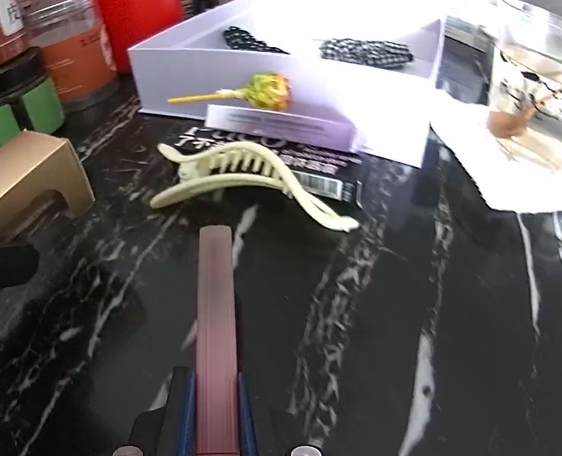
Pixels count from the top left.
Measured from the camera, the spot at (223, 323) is 0.126 metres away.
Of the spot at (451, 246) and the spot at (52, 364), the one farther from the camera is the spot at (451, 246).
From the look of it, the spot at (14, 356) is 0.142 metres from the camera.
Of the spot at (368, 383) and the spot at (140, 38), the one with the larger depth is the spot at (140, 38).
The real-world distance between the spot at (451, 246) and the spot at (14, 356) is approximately 0.220 metres.
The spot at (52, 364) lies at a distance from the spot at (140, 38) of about 0.334 metres.
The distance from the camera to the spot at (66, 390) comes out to 0.132 metres.
